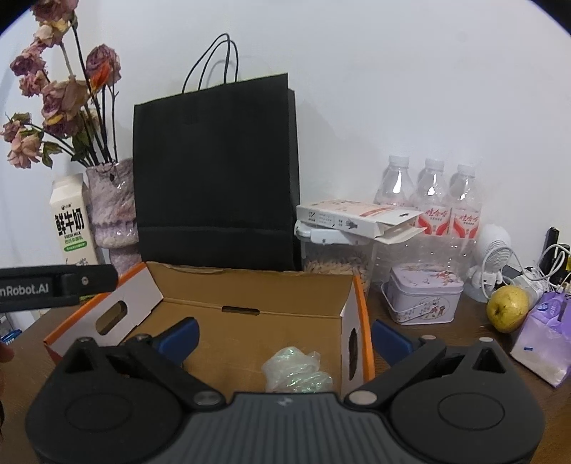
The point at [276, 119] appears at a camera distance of 0.285 m.
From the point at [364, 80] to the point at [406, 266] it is 0.306 m.
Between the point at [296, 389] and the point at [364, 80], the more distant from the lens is the point at [364, 80].
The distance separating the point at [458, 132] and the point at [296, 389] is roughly 0.455 m.
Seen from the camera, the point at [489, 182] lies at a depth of 0.364 m.
